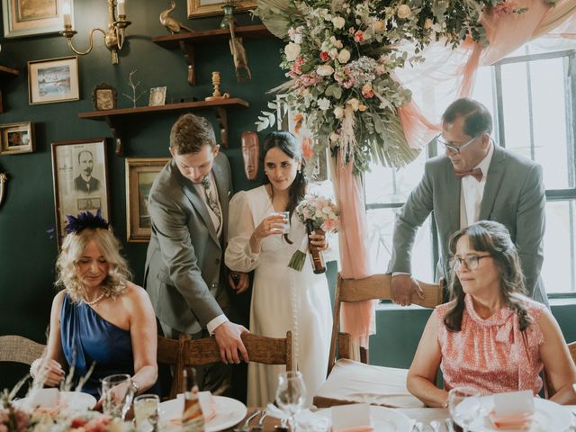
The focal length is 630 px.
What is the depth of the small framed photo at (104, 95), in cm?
376.6
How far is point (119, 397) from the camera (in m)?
1.72
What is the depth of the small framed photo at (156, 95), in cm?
370.9
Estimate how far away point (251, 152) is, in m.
3.54
